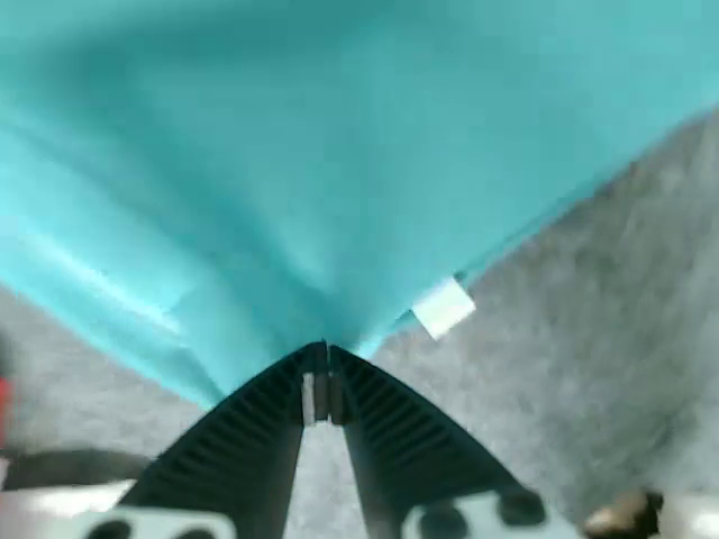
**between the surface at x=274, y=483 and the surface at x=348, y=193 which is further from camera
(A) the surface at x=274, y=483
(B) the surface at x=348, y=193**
B

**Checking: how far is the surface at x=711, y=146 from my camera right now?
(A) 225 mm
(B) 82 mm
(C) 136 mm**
C

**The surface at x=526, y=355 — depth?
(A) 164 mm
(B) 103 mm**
A

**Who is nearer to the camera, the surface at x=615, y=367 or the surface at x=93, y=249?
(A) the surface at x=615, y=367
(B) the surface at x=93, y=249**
B

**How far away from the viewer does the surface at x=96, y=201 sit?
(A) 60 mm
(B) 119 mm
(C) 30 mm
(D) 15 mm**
B

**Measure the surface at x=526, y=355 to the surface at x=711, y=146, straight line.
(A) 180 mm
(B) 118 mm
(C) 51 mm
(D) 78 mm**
D

